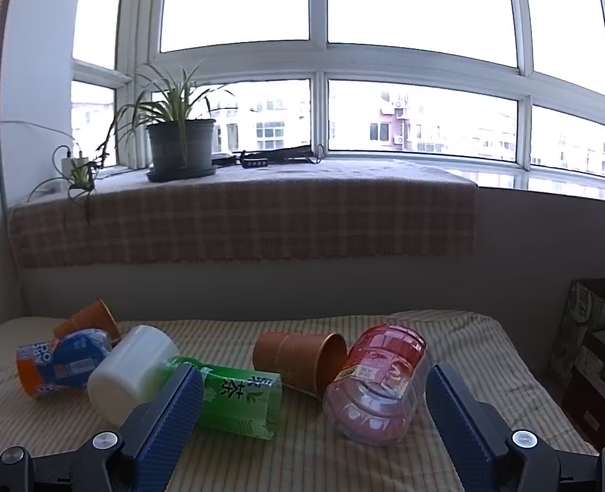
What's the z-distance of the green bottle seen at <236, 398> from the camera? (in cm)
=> 27 cm
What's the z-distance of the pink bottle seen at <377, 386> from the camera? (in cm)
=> 25 cm
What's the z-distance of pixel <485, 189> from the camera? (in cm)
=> 55 cm
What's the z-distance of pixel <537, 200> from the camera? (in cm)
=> 56 cm
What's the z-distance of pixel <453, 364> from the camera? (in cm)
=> 37 cm
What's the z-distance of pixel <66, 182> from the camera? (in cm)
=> 70 cm
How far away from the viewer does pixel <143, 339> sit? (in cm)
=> 32 cm
